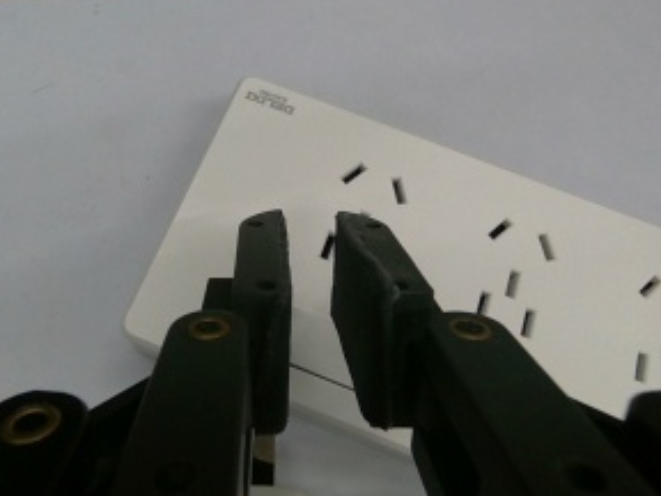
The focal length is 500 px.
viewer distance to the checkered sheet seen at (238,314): Checkered sheet not found
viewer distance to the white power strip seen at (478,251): 0.141 m
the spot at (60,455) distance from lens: 0.052 m
